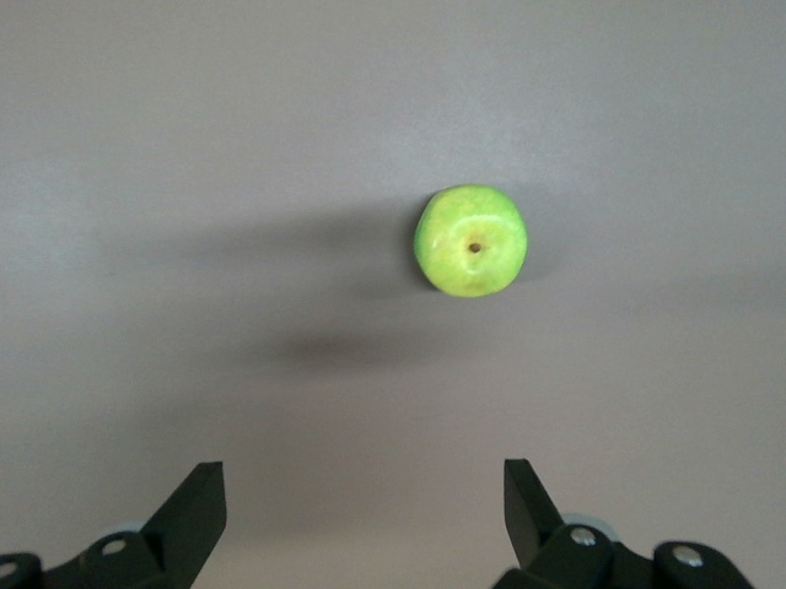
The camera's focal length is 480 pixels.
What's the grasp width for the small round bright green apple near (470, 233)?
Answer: Approx. 0.08 m
